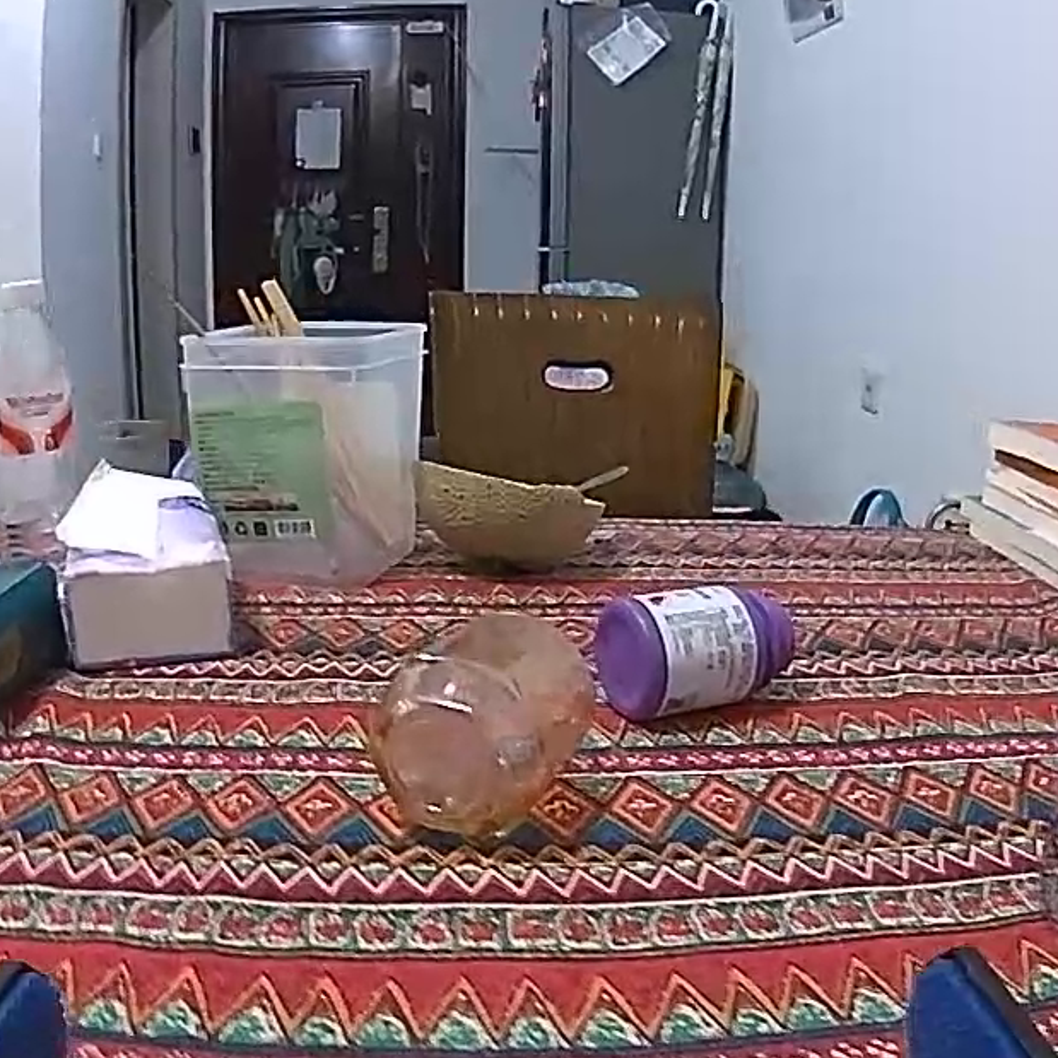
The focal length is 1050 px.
If each half of the frame held a separate inventory, which half's inventory, right or left, would contain the plastic tub at (293, 450)? Answer: left
Is a left pan the correct fix for the plastic tub at (293, 450) being off-centre? Answer: yes
